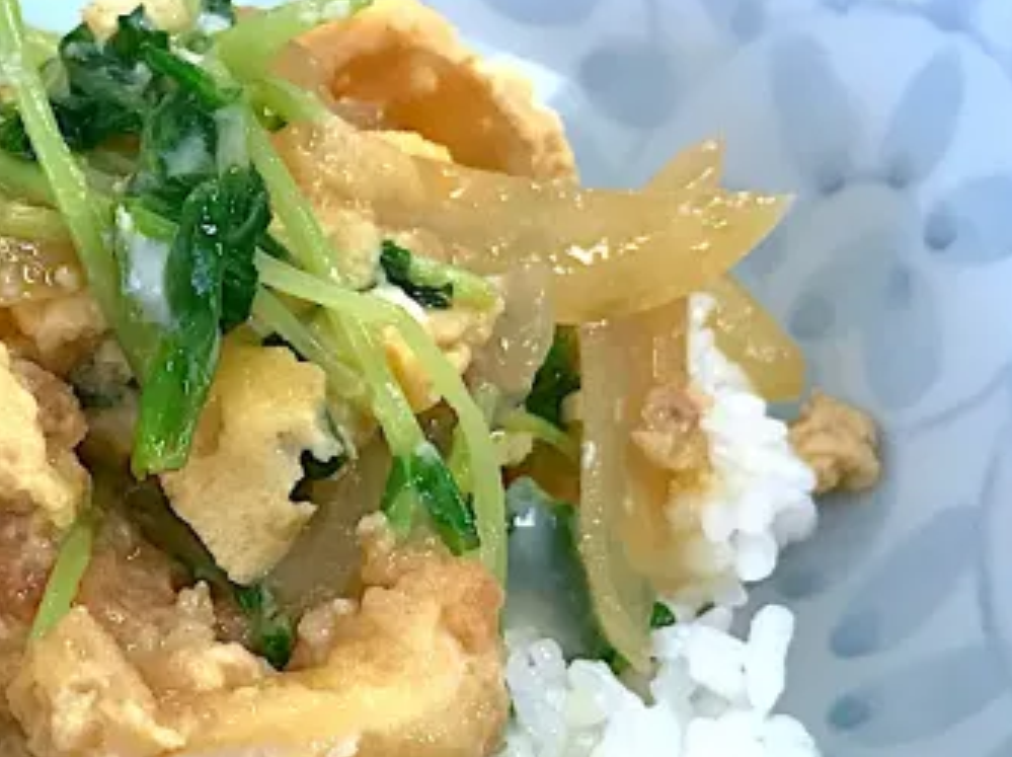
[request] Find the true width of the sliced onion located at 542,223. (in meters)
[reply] About 0.009m
